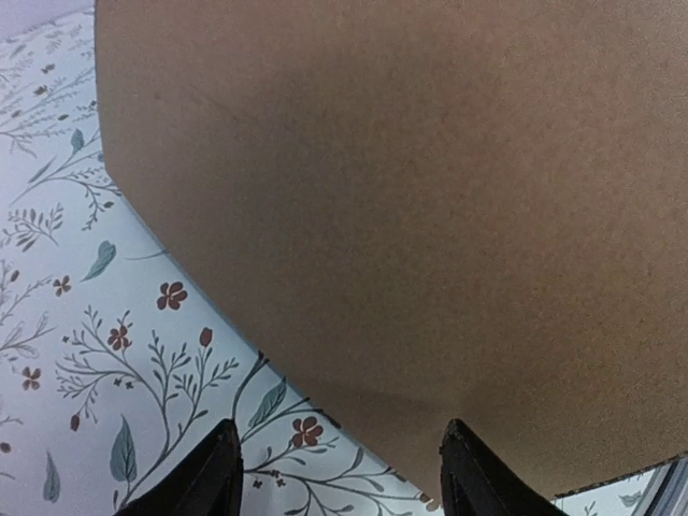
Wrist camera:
**Question:** Which is the closer of the two, point x=233, y=268 or point x=245, y=173?
**Answer:** point x=245, y=173

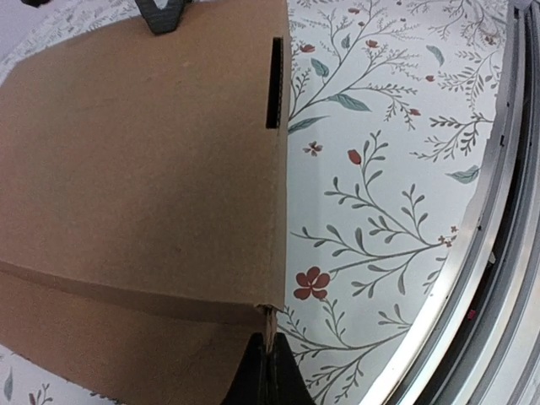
**Question:** Which is the closer of the two, point x=341, y=34 or point x=395, y=263?
**Answer:** point x=395, y=263

